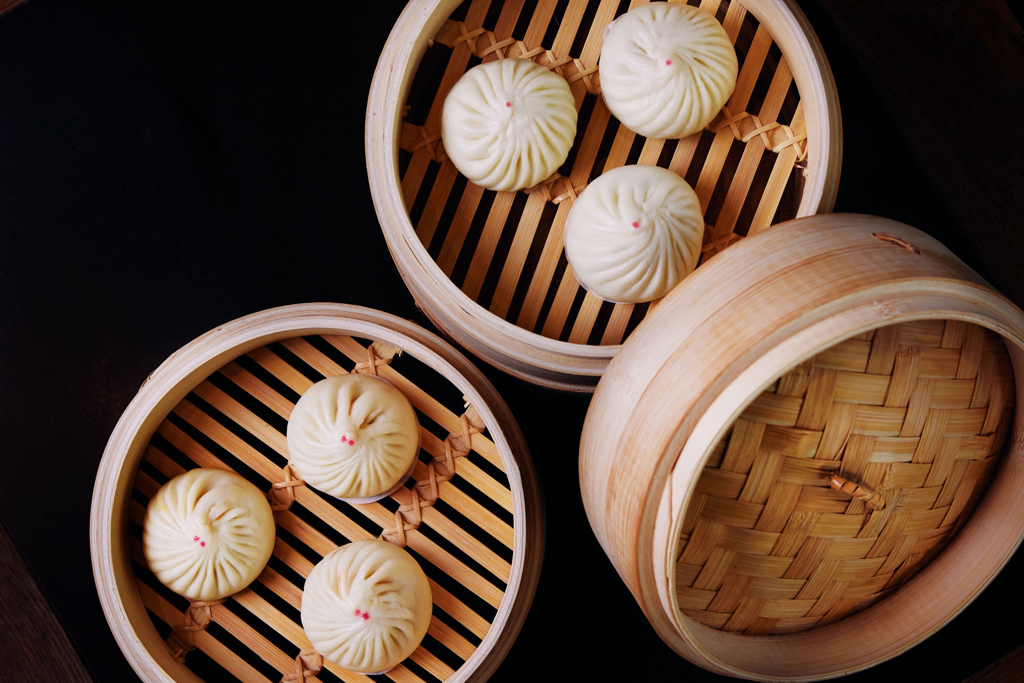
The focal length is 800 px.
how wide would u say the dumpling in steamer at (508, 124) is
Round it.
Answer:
Something like 6 centimeters.
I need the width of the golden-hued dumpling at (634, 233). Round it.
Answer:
6 centimeters or so.
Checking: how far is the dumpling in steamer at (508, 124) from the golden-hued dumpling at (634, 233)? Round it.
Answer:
approx 7 centimeters
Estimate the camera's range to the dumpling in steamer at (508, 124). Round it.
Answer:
Looks like 33 centimeters.
